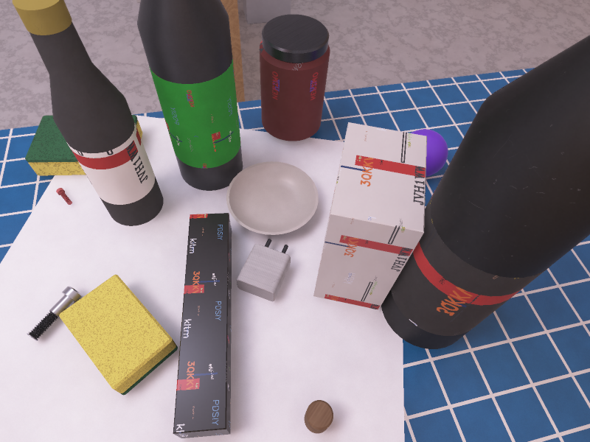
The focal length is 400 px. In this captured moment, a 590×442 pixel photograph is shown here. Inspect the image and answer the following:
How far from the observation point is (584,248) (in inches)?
17.77

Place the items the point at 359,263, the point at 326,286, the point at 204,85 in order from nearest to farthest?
the point at 359,263 < the point at 204,85 < the point at 326,286

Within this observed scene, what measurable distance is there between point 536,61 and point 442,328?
207.1 centimetres

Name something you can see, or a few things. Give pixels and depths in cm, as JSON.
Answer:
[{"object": "sponge", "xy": [118, 334], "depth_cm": 34.6}, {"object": "box", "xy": [206, 331], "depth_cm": 34.3}, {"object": "jar", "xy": [293, 76], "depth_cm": 43.3}, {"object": "plug", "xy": [264, 271], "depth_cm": 39.1}]

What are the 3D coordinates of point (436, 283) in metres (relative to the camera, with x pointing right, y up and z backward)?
(0.103, -0.046, -0.291)

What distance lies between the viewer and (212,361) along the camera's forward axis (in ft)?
1.080

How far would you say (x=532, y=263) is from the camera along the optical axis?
0.769 feet

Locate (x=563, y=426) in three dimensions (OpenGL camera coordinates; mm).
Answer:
(233, -179, -348)

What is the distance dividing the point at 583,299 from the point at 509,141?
0.320 metres

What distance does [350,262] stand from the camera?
33.2 cm

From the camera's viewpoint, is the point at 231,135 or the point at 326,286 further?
the point at 231,135

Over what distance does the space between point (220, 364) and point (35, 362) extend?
17.3cm

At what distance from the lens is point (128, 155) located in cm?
36.5

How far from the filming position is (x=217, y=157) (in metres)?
0.429

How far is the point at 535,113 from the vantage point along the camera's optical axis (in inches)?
7.28

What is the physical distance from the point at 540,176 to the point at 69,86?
31.8 cm

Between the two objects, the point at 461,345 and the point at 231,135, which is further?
the point at 231,135

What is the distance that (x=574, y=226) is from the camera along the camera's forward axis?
20.1 cm
